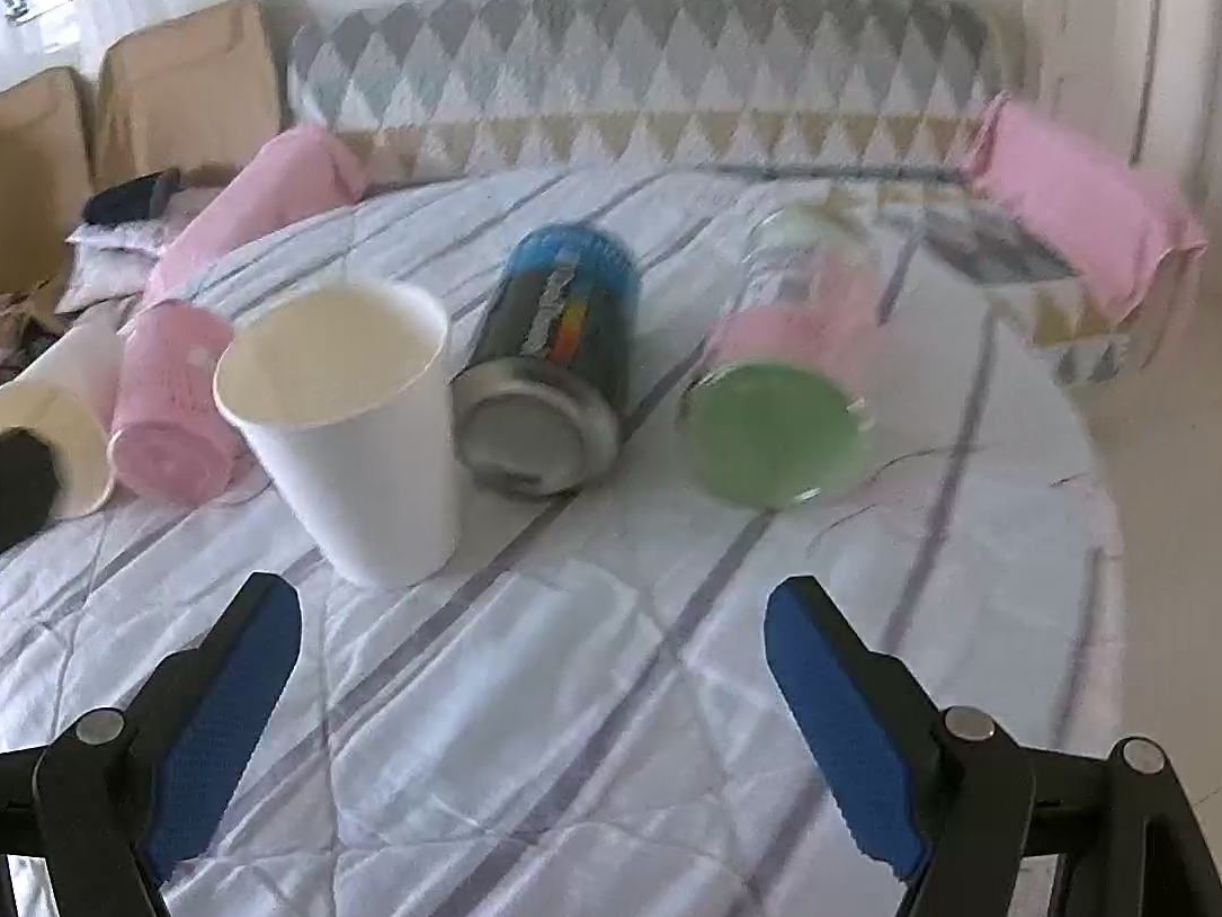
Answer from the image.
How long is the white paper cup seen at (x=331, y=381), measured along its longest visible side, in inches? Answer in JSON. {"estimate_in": 3.7}
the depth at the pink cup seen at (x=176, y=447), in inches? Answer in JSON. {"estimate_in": 9.7}
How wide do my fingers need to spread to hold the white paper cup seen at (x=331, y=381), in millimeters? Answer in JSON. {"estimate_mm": 57}
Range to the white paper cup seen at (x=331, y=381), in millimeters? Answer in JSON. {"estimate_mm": 201}
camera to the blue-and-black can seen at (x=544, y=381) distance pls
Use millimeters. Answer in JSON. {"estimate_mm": 222}
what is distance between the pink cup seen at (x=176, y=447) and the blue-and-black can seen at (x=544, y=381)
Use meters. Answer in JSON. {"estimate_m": 0.147}
